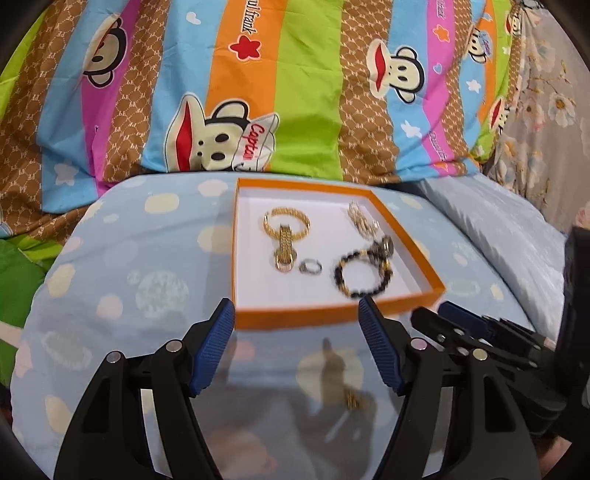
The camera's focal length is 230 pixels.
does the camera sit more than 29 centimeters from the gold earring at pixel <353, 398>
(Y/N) N
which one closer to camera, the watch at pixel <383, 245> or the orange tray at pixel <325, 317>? the orange tray
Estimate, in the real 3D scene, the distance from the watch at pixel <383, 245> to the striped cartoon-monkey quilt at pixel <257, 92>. around 35.5 centimeters
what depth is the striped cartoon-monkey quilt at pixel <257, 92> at around 36.5 centimeters
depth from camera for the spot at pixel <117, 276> around 17.1 centimeters
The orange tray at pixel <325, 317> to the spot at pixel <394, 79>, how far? around 60.4 centimeters
